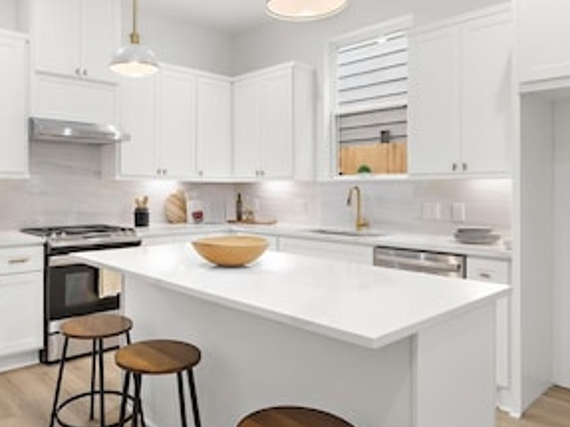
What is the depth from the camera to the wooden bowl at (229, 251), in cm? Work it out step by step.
Edges: (193, 248), (268, 248)
Real size across the view ≈ 33.4 cm
Size in the image = 268 - 193 = 75 px
Focal length ≈ 510 px
Distance = focal length * real size / size in the image = 510 * 33.4 / 75 = 227.1 cm
